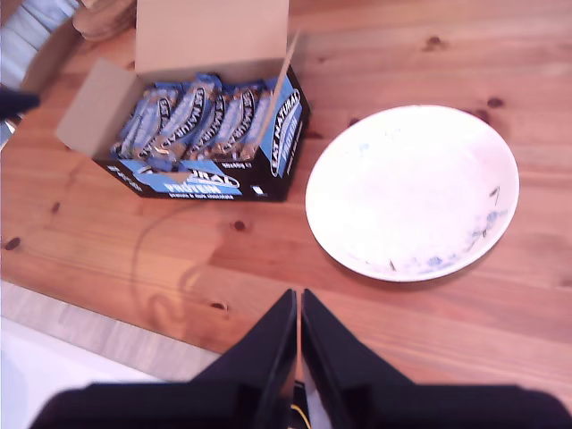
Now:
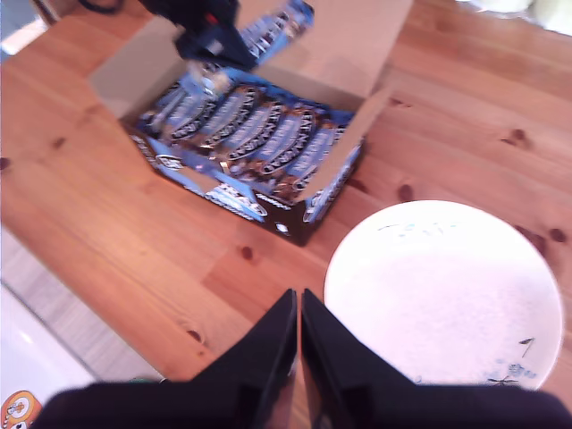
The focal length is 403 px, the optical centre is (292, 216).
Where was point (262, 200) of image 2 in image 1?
[228, 169]
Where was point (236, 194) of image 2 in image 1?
[208, 175]
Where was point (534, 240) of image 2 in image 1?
[476, 114]
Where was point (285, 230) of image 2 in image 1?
[261, 191]
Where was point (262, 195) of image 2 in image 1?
[225, 163]
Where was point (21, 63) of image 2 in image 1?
[8, 160]
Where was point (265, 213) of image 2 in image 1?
[238, 182]
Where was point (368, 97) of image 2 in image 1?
[286, 55]
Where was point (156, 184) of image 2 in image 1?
[146, 204]
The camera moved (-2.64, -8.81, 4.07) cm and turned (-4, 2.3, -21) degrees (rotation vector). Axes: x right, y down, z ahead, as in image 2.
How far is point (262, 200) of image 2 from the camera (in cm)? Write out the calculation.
Match in image 1: (228, 169)
Lens distortion: small
Without the rotation = (228, 169) rotated by (4, -2.3, 21) degrees = (237, 117)
Parallax in y = 117 − 200 = -83 px
Pixels from centre = 117 − 216 = -99 px
Depth = (focal length × move down − pixels from centre × move ahead) ÷ parallax = (403 × (-8.81) − (-99) × 4.07) ÷ (-83) = (-3550.43 − (-402.93)) ÷ (-83) = -3147.5 ÷ (-83) = 37.9 cm
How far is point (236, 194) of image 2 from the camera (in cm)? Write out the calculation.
Match in image 1: (208, 175)
Lens distortion: small
Without the rotation = (208, 175) rotated by (4, -2.3, 21) degrees = (216, 115)
Parallax in y = 115 − 194 = -79 px
Pixels from centre = 115 − 216 = -101 px
Depth = (focal length × move down − pixels from centre × move ahead) ÷ parallax = (403 × (-8.81) − (-101) × 4.07) ÷ (-79) = (-3550.43 − (-411.07)) ÷ (-79) = -3139.36 ÷ (-79) = 39.7 cm
